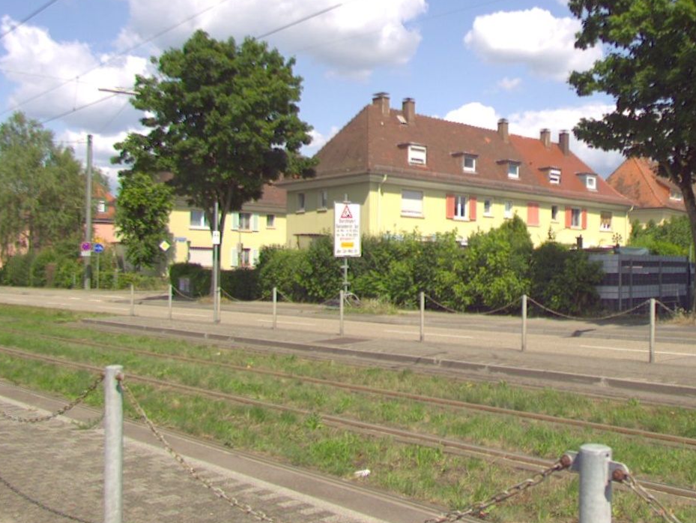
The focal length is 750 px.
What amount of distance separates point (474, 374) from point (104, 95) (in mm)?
24366

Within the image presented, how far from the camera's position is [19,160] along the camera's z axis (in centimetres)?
7238

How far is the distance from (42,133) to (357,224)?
184ft

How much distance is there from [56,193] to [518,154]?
4211 centimetres

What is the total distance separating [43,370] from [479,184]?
1357 inches

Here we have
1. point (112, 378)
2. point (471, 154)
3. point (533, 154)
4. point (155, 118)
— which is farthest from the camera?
point (533, 154)

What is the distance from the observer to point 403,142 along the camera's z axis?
43897mm

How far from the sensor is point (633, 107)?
63.7 feet

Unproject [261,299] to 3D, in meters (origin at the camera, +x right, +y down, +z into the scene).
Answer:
(-4.11, 1.75, 37.41)

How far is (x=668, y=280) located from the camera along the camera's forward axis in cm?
2511

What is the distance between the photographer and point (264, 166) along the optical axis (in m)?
35.0

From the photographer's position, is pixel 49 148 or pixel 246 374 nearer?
pixel 246 374

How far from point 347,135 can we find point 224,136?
12.5m

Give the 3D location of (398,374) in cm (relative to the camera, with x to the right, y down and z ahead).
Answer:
(80, 171, 1167)

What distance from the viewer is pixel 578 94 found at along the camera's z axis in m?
21.4

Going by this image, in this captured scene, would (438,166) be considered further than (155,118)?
Yes

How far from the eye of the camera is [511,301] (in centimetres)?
2465

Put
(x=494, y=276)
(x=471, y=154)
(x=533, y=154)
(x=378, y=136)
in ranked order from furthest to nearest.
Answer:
(x=533, y=154), (x=471, y=154), (x=378, y=136), (x=494, y=276)

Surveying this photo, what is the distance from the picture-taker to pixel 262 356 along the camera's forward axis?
47.4 feet

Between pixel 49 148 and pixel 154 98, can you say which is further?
pixel 49 148

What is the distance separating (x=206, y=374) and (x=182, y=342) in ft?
18.8

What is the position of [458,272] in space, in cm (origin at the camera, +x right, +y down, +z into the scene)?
(397, 36, 2645)

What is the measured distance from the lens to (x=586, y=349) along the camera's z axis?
16260mm
